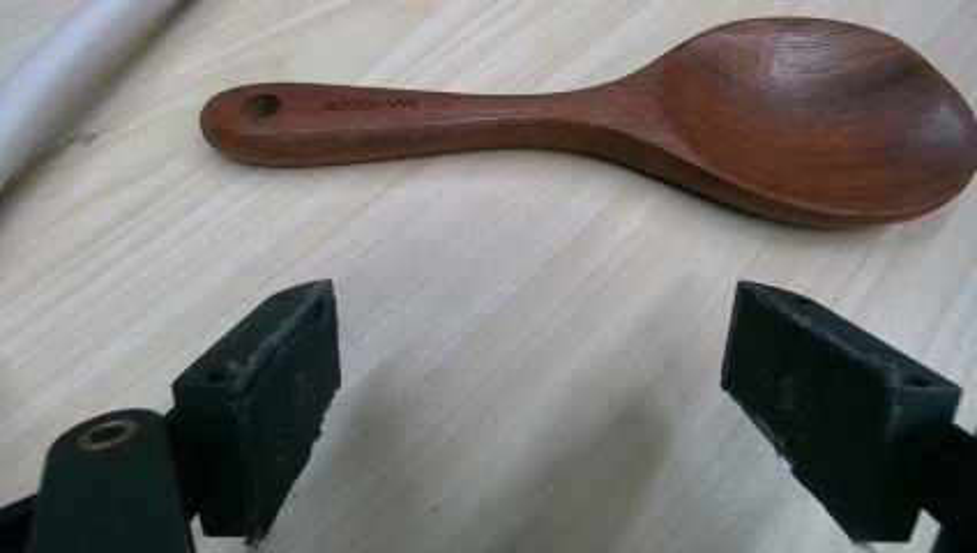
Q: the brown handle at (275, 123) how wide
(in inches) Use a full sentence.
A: To grasp the brown handle at (275, 123), the gripper must open about 0.7 in.
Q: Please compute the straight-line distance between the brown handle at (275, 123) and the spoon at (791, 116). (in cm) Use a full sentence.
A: Measured in 3D, the distance from the brown handle at (275, 123) to the spoon at (791, 116) is 15.3 cm.
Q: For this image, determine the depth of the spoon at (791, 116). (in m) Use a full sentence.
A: The spoon at (791, 116) lies at roughly 0.154 m from the camera.
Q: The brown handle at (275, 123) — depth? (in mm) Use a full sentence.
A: The distance between the lens and the brown handle at (275, 123) is 135 mm.
